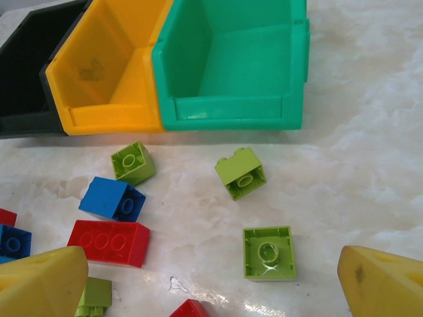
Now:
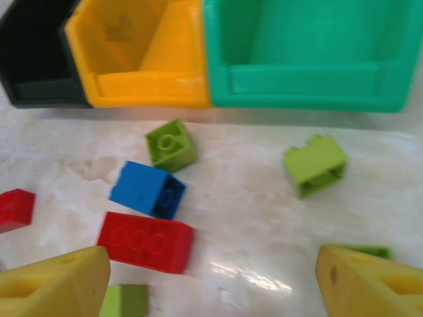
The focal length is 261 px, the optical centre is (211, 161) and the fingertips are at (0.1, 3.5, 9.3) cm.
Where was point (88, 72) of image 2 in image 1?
[63, 106]
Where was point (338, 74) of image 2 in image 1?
[253, 103]
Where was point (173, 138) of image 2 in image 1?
[134, 157]
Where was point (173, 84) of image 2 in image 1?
[133, 114]
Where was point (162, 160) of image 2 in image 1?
[124, 174]
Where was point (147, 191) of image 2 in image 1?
[110, 200]
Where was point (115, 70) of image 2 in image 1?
[87, 104]
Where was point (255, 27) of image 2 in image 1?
[203, 67]
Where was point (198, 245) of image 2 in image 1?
[154, 243]
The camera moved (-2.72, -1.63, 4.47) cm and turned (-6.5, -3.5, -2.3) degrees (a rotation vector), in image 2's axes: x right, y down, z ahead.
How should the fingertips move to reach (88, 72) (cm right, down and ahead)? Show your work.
In image 1: (63, 106)
Lens distortion: small
With the camera's turn undone = (63, 106) rotated by (6.5, 3.5, 2.3) degrees = (82, 71)
Parallax in x = 82 - 88 = -6 px, too small to triangulate
Depth by eye ~ 22.2 cm
Right of the camera = (x - centre x) * depth / focal length = (88 - 211) * 22.2 / 261 = -10.5 cm
Down from the camera = (y - centre y) * depth / focal length = (72 - 161) * 22.2 / 261 = -7.6 cm
From the fingertips = (right, down, depth) - fingertips = (-10.5, -7.6, 22.2) - (0.1, 3.5, 9.3) = (-10.6, -11.1, 12.9) cm
Is that point where the fingertips would close? no
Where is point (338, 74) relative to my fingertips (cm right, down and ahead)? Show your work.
In image 1: (253, 103)
Lens distortion: small
With the camera's turn undone = (253, 103) rotated by (6.5, 3.5, 2.3) degrees = (274, 72)
Parallax in x = 274 - 338 = -64 px
Pixels from centre = 274 - 211 = 63 px
Depth = (focal length * move right - pixels from centre * move ahead) / parallax = (261 * (-2.72) - 63 * 4.47) / (-64) = (-709.92 - 281.61) / (-64) = -991.53 / (-64) = 15.5 cm
Right of the camera = (x - centre x) * depth / focal length = (338 - 211) * 15.5 / 261 = 7.5 cm
Down from the camera = (y - centre y) * depth / focal length = (74 - 161) * 15.5 / 261 = -5.2 cm
From the fingertips = (right, down, depth) - fingertips = (7.5, -5.2, 15.5) - (0.1, 3.5, 9.3) = (7.4, -8.7, 6.2) cm
Is that point where the fingertips would close? no
